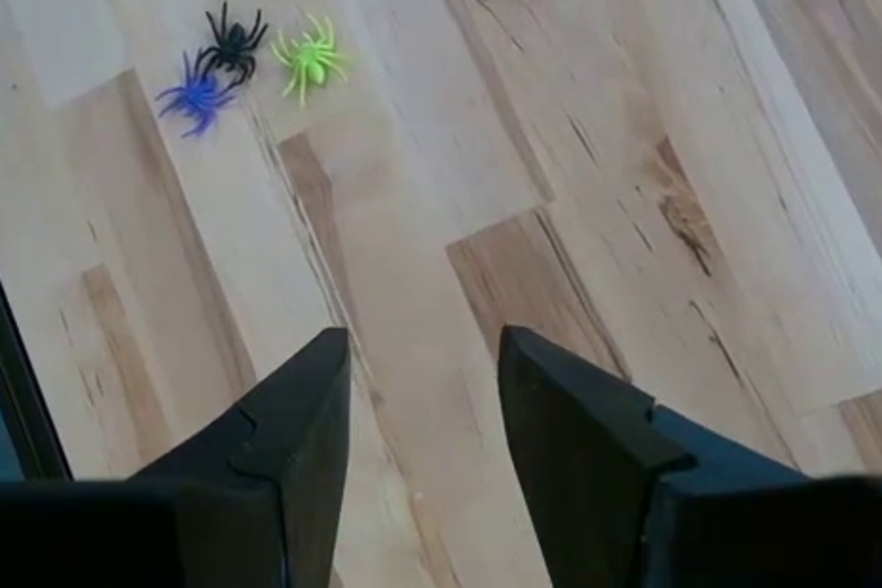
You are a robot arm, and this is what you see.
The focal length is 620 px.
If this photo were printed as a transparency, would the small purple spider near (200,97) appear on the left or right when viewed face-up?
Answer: left
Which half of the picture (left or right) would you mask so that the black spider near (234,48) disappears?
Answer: left
